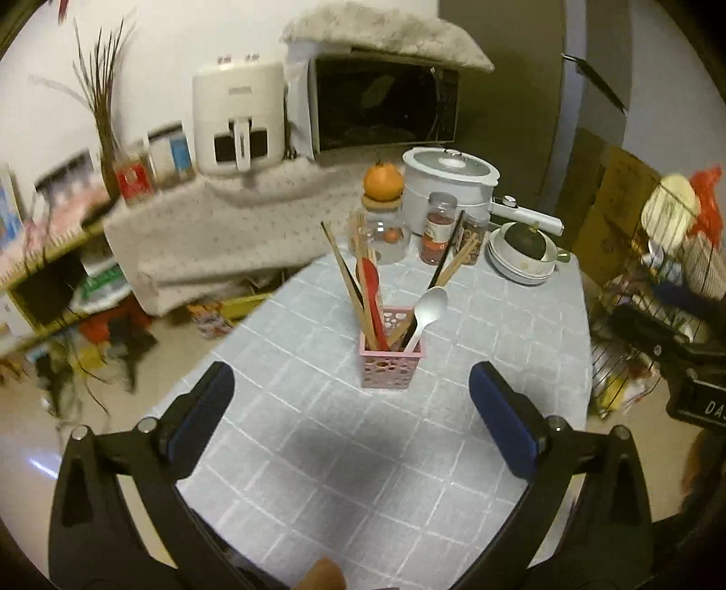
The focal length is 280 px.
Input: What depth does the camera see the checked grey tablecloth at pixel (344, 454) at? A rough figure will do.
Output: Roughly 0.30 meters.
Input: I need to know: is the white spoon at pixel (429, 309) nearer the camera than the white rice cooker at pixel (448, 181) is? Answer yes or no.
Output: Yes.
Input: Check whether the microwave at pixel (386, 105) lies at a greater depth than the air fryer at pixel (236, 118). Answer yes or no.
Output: Yes.
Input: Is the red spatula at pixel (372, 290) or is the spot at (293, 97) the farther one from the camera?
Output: The spot at (293, 97) is more distant.
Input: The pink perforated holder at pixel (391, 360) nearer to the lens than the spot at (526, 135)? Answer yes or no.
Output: Yes.
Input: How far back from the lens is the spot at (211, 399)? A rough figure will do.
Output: It's roughly 0.09 meters from the lens.
